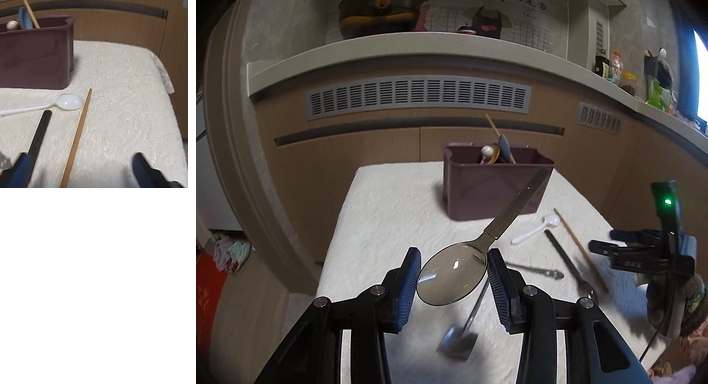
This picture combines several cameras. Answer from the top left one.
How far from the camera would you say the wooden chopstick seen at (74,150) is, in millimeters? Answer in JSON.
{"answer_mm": 165}
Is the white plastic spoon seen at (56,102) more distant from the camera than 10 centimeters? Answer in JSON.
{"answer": true}
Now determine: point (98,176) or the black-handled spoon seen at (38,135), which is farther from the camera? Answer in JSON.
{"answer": "black-handled spoon seen at (38,135)"}
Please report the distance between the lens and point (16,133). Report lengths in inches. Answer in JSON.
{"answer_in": 7.0}
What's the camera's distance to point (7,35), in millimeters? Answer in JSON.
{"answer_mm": 182}
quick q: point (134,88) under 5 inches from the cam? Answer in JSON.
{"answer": false}
